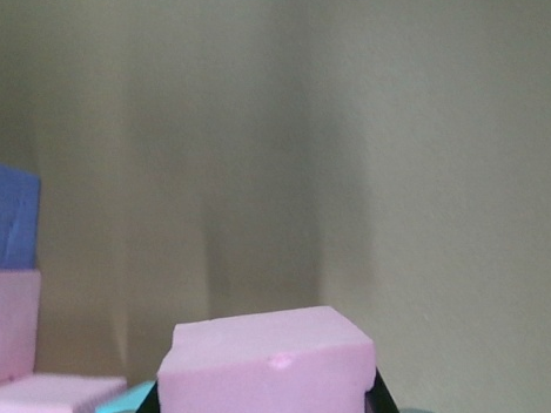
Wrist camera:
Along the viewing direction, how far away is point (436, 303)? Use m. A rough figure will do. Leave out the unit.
0.26

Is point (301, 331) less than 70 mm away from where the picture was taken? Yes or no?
no

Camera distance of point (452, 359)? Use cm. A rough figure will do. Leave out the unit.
25

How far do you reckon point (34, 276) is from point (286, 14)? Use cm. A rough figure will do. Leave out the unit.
24

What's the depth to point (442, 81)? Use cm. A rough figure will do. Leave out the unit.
29

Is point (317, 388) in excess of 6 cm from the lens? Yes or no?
yes

